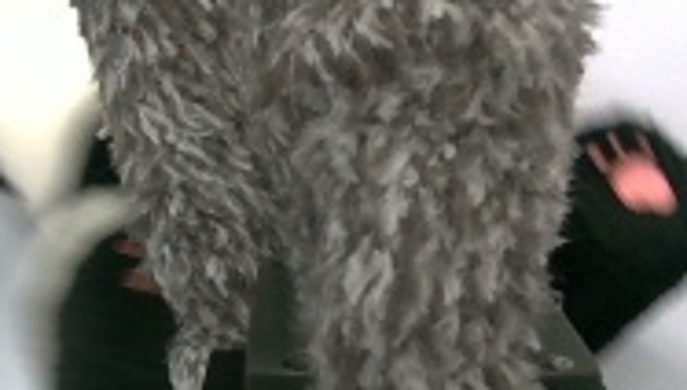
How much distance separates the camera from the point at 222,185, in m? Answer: Approx. 0.103 m.
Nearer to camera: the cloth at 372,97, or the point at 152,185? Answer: The cloth at 372,97.
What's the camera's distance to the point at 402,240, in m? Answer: Approx. 0.072 m.
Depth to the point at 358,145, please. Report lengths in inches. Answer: Approx. 2.9 in.
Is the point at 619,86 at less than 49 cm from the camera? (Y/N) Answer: Y.
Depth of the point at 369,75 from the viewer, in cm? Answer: Approx. 7.3 cm.
